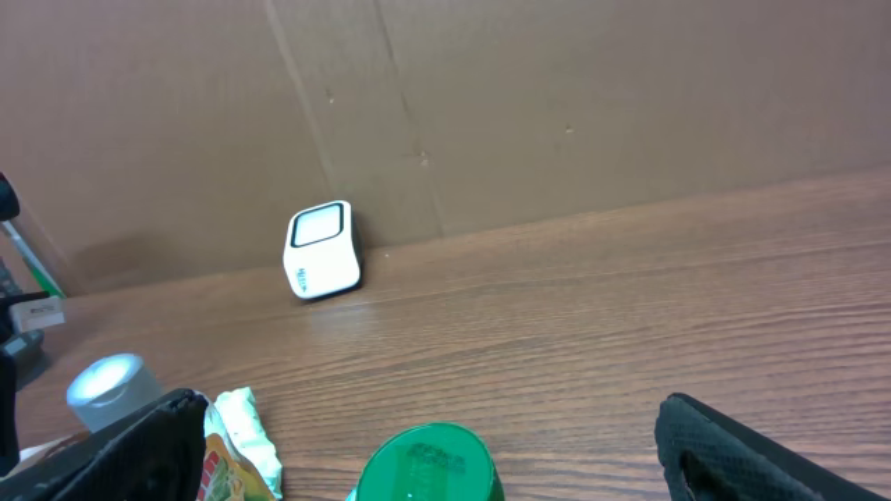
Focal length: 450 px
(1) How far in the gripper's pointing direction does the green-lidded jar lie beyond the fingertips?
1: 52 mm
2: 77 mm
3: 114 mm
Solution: 2
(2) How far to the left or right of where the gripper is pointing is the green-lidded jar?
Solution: 5 mm left.
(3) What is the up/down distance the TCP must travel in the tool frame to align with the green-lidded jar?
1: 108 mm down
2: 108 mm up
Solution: 1
